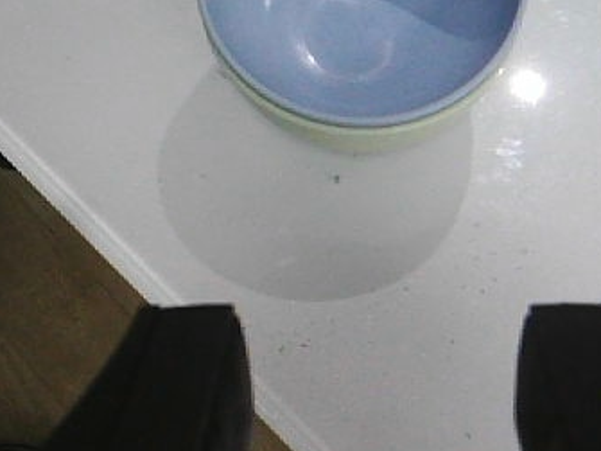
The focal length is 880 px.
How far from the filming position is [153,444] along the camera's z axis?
0.296 ft

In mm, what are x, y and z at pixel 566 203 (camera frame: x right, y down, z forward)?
(117, -9, 383)

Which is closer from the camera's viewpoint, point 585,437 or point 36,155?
point 585,437

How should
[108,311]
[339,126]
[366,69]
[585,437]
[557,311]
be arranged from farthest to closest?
1. [108,311]
2. [366,69]
3. [339,126]
4. [557,311]
5. [585,437]

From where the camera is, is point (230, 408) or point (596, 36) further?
point (596, 36)

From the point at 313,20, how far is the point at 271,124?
0.052 m

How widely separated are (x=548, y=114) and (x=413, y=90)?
0.223ft

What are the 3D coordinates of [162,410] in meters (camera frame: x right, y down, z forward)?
(-0.014, 0.019, 0.095)

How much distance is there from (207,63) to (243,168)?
0.191ft

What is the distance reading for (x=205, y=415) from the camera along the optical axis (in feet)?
0.308

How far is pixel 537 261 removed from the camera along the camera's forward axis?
14.74 inches

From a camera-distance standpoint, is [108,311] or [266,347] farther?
[108,311]

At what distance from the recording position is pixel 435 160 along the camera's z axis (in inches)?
15.50

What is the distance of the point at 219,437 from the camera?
9.8 centimetres

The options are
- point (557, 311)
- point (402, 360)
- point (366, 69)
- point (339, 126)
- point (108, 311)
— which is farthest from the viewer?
point (108, 311)

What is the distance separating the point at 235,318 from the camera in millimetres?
112

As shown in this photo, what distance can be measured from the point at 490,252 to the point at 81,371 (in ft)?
2.671

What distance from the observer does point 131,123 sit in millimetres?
407

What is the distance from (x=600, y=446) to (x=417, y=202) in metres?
0.301

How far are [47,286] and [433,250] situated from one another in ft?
2.782

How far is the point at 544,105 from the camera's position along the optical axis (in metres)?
0.402

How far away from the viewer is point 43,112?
411 millimetres

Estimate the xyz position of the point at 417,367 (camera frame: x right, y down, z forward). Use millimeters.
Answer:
(47, 57, 361)
